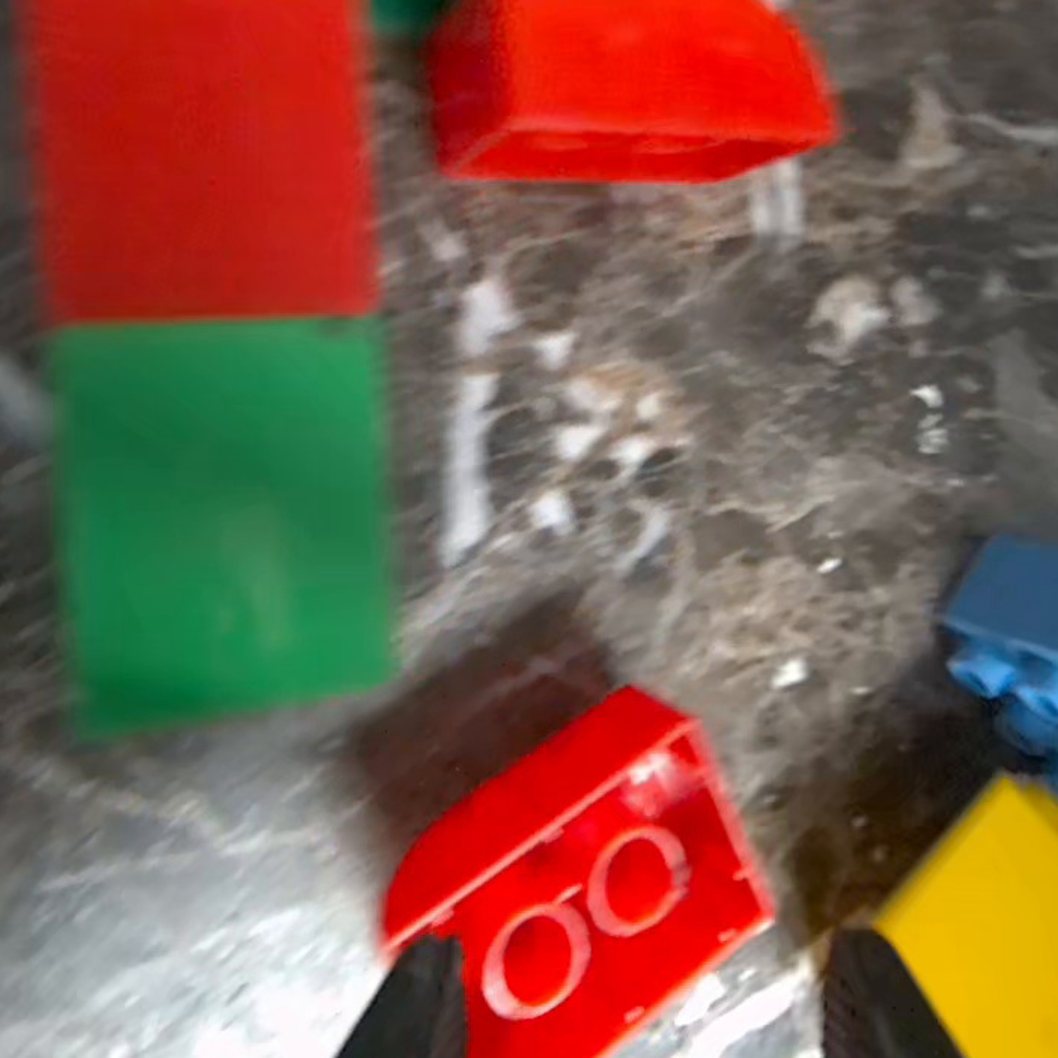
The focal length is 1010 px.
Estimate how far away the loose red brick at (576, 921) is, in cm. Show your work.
Physical size ≈ 3.7 cm
Edge pixels: (468, 795), (655, 1013)
Size in the image = √((655 - 468)² + (1013 - 795)²) = 287 px
Distance from the camera = focal length · physical size / size in the image = 1010 · 3.7 / 287 = 13.0 cm
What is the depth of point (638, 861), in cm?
14.0
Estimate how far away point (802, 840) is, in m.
0.175
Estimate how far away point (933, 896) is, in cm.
15.5
